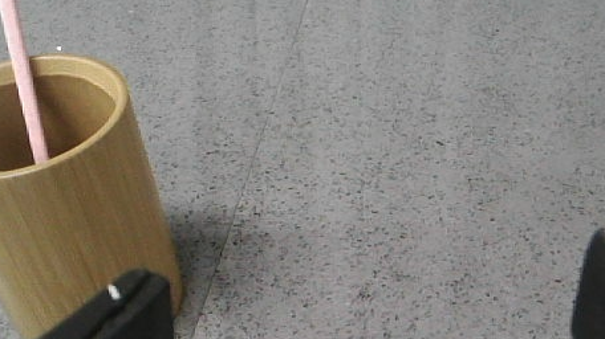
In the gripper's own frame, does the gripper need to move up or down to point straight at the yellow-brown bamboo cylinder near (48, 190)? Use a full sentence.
In the gripper's own frame, the vertical direction toward the yellow-brown bamboo cylinder near (48, 190) is down.

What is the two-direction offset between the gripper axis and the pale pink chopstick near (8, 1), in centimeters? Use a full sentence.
Aligning the claw with the pale pink chopstick near (8, 1) in the gripper's frame takes 15.3 cm left and 2.5 cm up.

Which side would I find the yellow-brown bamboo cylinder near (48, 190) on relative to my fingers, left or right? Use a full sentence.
To grasp the yellow-brown bamboo cylinder near (48, 190), the jaws have to slide left.

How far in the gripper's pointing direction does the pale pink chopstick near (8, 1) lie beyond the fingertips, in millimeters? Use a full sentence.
The forward offset of the pale pink chopstick near (8, 1) from the gripper's fingertips along the gripper's pointing direction is 184 mm.

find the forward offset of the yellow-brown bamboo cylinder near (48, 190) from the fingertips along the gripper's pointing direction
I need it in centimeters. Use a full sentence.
For the fingertips to be even with the yellow-brown bamboo cylinder near (48, 190), the arm must advance 12.3 cm.

